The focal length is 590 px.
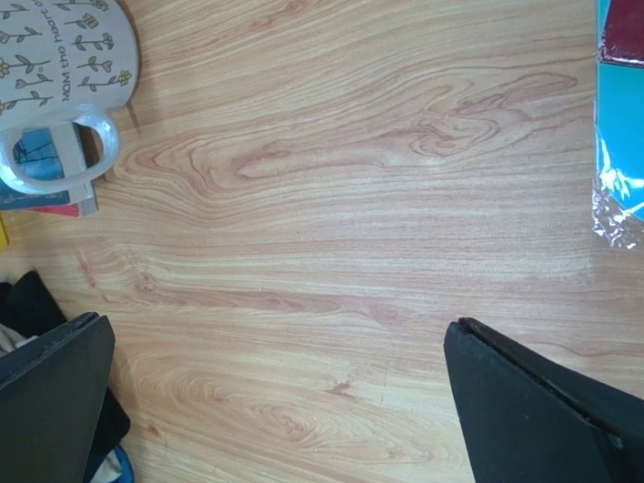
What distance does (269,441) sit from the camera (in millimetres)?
462

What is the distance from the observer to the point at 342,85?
31.7 centimetres

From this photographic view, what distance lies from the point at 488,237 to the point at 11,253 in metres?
0.54

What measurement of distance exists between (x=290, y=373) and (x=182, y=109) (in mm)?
200

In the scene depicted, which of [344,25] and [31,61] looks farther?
[31,61]

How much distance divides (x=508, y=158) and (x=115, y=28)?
0.859ft

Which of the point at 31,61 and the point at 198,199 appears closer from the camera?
the point at 31,61

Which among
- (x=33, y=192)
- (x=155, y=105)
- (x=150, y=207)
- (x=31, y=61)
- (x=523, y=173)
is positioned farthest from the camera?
(x=150, y=207)

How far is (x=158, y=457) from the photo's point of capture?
0.58 metres

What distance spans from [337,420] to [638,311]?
212 mm

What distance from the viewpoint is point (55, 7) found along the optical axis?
34.7 centimetres

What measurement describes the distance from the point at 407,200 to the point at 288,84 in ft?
0.31

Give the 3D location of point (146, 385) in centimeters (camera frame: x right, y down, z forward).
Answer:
(-16.7, 13.7, 54.5)

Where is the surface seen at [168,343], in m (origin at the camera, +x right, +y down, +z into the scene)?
(-0.133, 0.088, 0.499)

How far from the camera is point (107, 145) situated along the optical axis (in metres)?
0.40

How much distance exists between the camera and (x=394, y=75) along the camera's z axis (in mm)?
298

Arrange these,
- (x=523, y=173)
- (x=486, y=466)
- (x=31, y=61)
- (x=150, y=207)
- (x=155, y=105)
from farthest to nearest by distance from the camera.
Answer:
(x=150, y=207)
(x=155, y=105)
(x=31, y=61)
(x=523, y=173)
(x=486, y=466)

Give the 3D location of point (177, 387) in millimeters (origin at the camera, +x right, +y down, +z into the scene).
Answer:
(-130, 131, 516)

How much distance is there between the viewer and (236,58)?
352mm

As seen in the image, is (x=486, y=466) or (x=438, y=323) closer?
(x=486, y=466)

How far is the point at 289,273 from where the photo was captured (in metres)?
0.39

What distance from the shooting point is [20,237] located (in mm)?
597

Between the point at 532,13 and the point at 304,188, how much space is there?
0.512 ft
